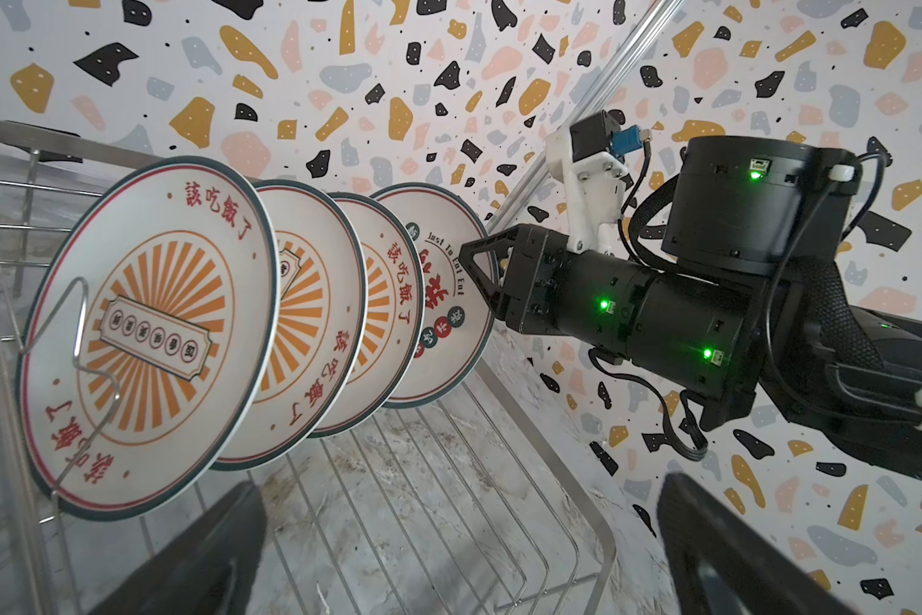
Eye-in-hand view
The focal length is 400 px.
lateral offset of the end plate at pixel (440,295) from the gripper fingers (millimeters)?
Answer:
Left 14 mm
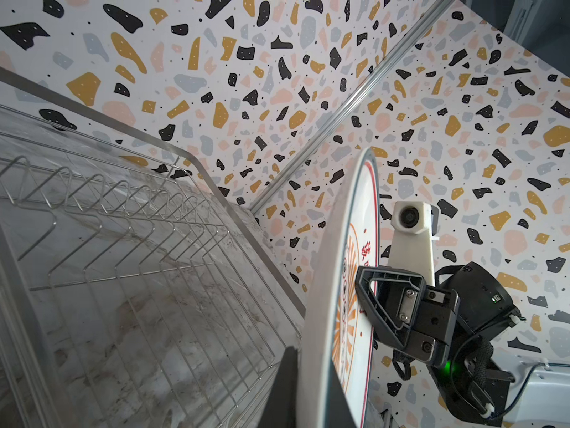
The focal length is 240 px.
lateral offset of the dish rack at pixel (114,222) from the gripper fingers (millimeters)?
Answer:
Left 287 mm
